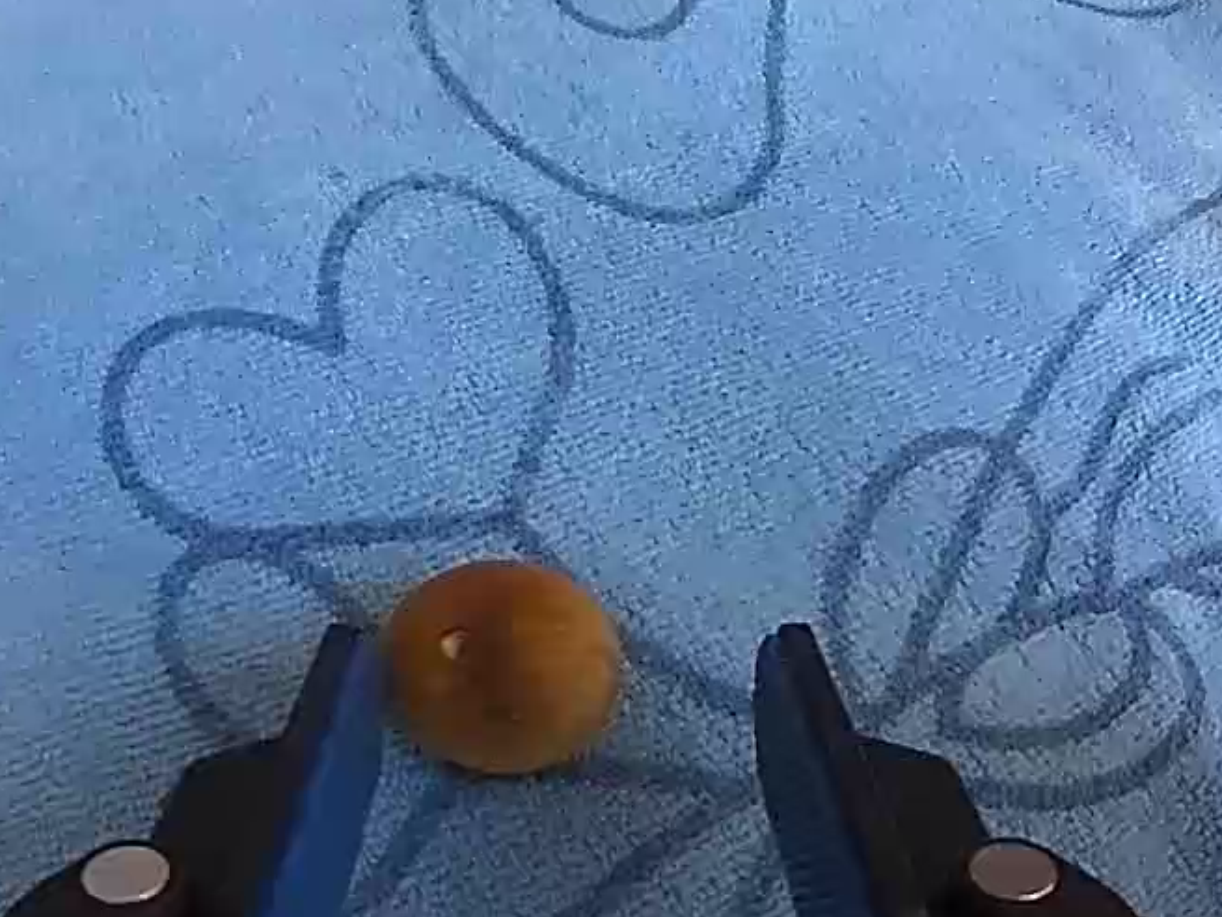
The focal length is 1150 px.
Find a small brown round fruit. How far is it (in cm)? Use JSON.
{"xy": [503, 660], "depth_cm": 12.4}
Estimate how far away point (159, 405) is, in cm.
15.9
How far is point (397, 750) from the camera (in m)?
0.135
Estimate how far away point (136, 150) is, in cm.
19.1
